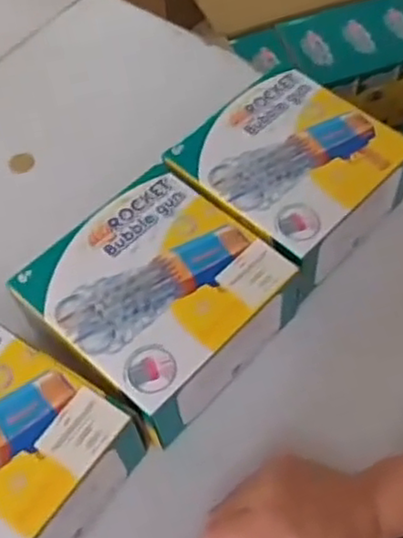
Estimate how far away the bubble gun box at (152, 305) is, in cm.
53.4
